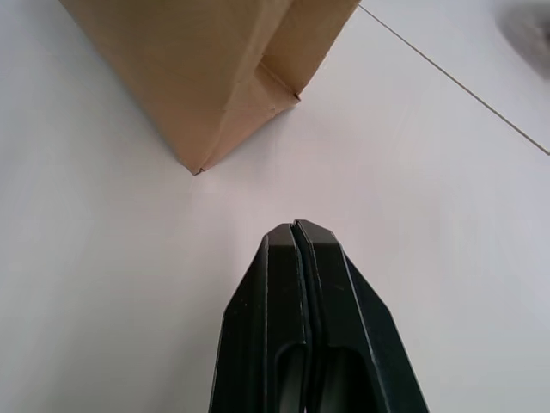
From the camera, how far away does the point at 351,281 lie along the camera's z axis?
0.217 feet

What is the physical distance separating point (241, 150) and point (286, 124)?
3.5cm

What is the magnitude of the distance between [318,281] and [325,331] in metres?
0.010

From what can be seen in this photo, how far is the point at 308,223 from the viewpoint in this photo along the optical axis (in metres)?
0.088

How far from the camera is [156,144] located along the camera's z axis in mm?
157

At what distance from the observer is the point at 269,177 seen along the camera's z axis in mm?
168

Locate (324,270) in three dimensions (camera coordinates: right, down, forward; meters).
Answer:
(0.011, 0.013, 0.067)

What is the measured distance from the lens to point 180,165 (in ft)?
0.512

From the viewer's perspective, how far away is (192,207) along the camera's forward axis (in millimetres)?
148

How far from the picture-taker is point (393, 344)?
0.193 ft

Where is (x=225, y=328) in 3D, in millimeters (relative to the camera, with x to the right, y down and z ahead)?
(-8, 22, 62)

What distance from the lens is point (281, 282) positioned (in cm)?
6.5

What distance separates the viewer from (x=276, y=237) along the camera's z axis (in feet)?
0.265

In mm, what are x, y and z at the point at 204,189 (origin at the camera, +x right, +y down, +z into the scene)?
(-30, -7, 154)
